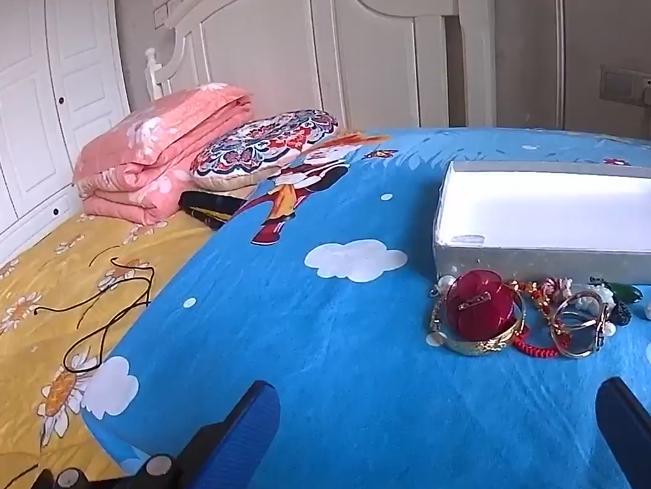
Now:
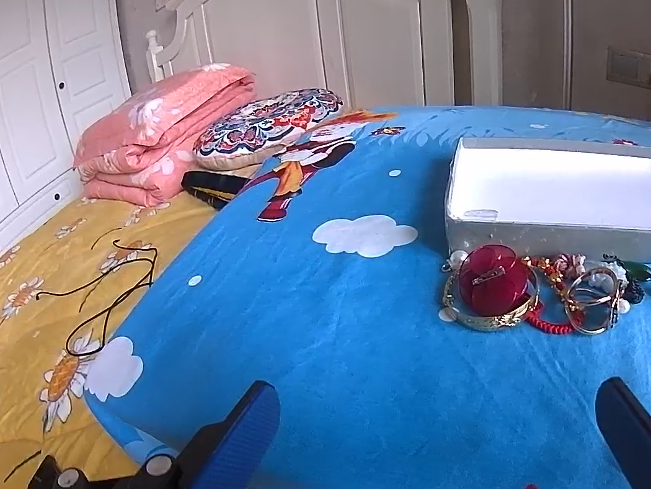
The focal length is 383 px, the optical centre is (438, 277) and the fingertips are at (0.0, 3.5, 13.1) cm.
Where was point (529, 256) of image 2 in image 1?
[517, 280]
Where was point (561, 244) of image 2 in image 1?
[548, 268]
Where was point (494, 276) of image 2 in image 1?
[480, 301]
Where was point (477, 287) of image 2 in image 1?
[464, 312]
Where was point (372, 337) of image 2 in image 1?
[361, 363]
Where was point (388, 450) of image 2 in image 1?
[375, 473]
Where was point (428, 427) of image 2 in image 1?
[414, 451]
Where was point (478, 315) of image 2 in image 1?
[465, 340]
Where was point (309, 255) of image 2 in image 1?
[301, 280]
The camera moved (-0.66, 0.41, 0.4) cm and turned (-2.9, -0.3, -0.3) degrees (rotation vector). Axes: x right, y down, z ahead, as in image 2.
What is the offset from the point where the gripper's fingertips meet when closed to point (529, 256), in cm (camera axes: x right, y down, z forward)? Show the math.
In image 1: (517, 280)
Lens distortion: too large to triangulate
Estimated depth ≈ 26.4 cm
Right of the camera = (x - centre x) × depth / focal length = (529 - 438) × 26.4 / 383 = 6.3 cm
Down from the camera = (y - centre y) × depth / focal length = (256 - 277) × 26.4 / 383 = -1.4 cm
Offset = (right, down, depth) - fingertips = (6.3, -1.4, 26.4) - (0.0, 3.5, 13.1) = (6.3, -4.9, 13.3) cm
Would the fingertips close on that exact spot? no
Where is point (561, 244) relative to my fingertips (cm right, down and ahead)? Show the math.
In image 1: (548, 268)
Lens distortion: too large to triangulate
Estimated depth ≈ 25.5 cm
Right of the camera ≈ 8.5 cm
Down from the camera ≈ -2.3 cm
Offset = (right, down, depth) - fingertips = (8.5, -2.3, 25.5) - (0.0, 3.5, 13.1) = (8.5, -5.8, 12.4) cm
Would the fingertips close on that exact spot? no
